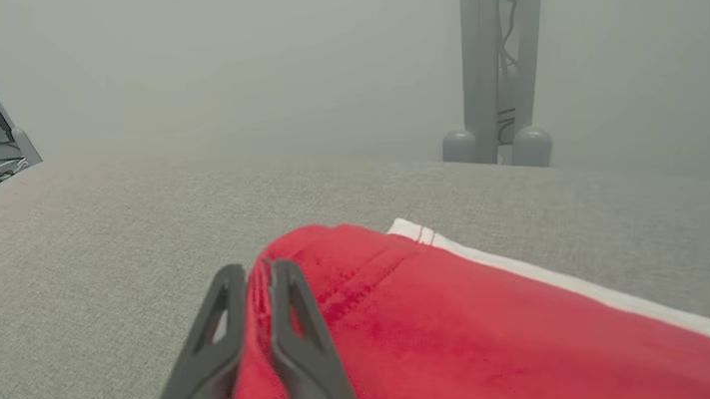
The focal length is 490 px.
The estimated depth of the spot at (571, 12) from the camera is 52.2 cm.
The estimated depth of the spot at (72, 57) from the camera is 75.1 cm.
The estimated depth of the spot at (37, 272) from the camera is 32.6 cm.
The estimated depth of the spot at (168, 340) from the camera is 26.0 cm.
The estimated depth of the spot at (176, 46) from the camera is 68.4 cm.
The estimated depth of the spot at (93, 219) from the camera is 38.0 cm.
